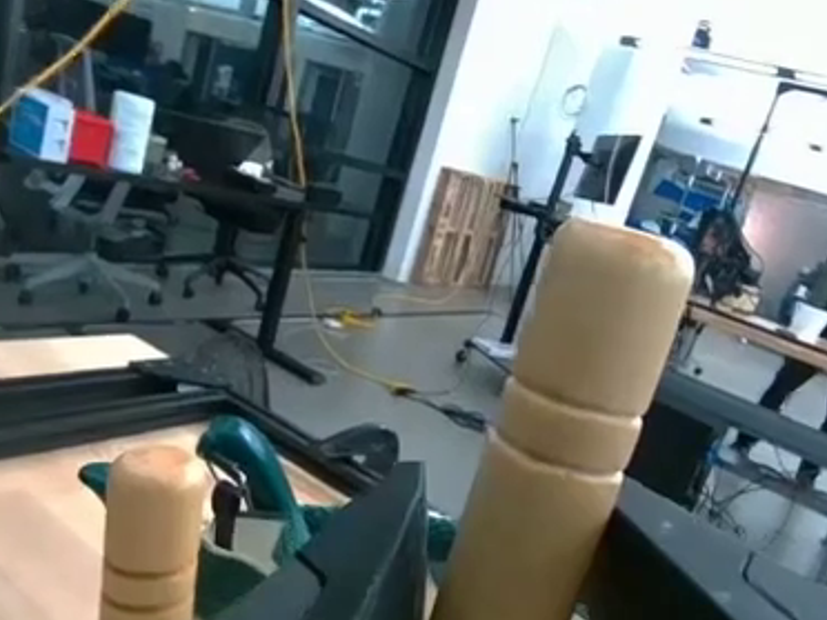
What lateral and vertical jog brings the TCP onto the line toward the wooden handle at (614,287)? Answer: right: 8 mm, up: 36 mm
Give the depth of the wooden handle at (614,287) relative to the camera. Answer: 79 mm
